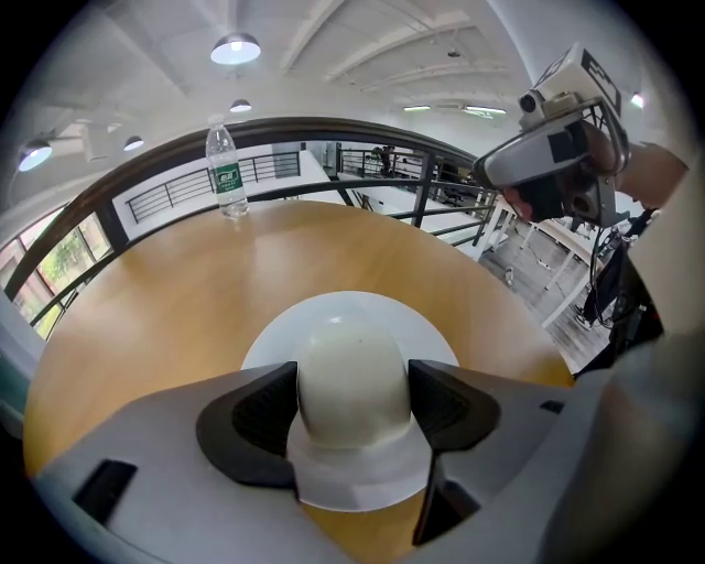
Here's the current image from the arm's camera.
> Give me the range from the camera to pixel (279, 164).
386.3 centimetres
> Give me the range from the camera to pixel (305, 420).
6.8 centimetres
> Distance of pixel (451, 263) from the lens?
21.4 centimetres
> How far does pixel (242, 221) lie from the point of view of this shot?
30.2 centimetres
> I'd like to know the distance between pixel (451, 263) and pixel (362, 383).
21.1 centimetres
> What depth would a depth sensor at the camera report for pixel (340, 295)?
15.4 centimetres
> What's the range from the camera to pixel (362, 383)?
6.8 centimetres
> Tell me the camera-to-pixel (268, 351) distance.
11.1 centimetres
